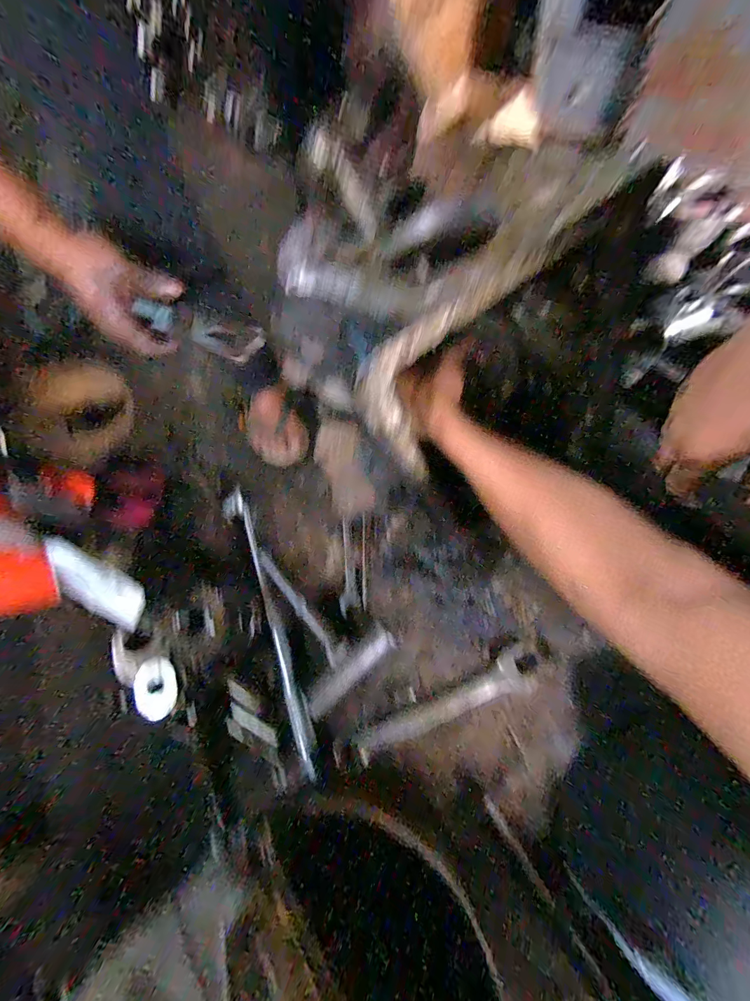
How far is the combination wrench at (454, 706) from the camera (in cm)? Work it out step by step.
Edges: (359, 758), (537, 657)
Physical span across the view ~ 28.3 cm
Apparent span = sqrt((537 - 359)**2 + (758 - 657)**2) = 205 px
Focal length ~ 370 px
Depth = focal length * physical span / apparent span = 370 * 28.3 / 205 = 51.1 cm
